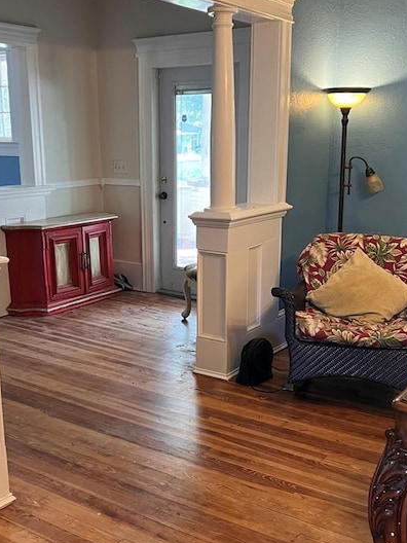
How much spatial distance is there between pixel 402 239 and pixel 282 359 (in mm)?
1128

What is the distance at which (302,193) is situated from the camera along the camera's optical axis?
478 cm

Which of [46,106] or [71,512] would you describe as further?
[46,106]

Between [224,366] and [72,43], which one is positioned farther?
[72,43]

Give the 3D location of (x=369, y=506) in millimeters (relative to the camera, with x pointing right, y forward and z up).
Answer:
(452, 1771, -641)

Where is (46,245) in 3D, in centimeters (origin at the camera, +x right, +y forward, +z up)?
(-130, 534, 22)

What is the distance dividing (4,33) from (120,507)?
4.05 metres

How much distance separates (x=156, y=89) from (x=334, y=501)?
4177 mm

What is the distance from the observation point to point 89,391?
3812 mm

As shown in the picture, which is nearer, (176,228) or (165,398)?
(165,398)

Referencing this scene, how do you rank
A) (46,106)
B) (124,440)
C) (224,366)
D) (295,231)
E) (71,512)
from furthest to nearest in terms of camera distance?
(46,106) > (295,231) > (224,366) > (124,440) > (71,512)

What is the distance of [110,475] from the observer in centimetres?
287

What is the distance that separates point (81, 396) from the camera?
12.3 feet

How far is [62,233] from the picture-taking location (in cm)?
549

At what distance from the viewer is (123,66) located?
596 cm

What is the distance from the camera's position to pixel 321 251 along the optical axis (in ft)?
13.3

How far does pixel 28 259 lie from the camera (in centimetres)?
536

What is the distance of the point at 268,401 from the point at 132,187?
3.03 meters

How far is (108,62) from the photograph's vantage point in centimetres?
606

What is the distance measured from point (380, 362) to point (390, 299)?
37 centimetres

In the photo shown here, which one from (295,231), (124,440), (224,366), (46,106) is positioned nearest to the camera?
(124,440)

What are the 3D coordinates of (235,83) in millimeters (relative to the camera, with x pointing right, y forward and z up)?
(258, 5376, 1517)

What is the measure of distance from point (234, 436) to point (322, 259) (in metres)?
1.31
